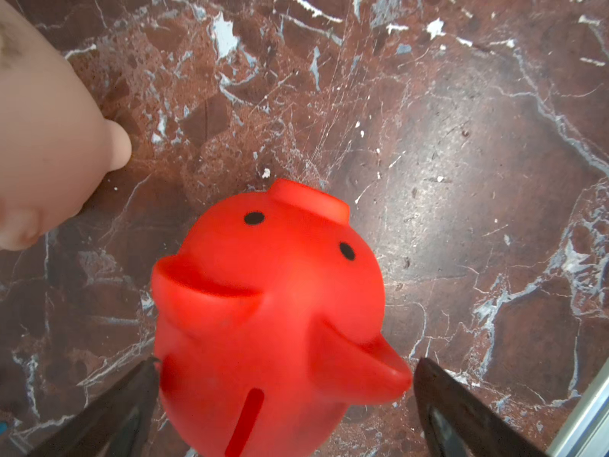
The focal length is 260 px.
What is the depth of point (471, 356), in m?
0.20
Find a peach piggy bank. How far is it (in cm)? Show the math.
Location: (21, 145)
Endpoints: (26, 21), (26, 247)
Apparent size = 247 - 21 = 226 px
Actual size ≈ 9.2 cm
Depth = focal length * actual size / apparent size = 260 * 9.2 / 226 = 10.6 cm
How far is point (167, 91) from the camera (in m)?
0.16
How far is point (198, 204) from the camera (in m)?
0.17
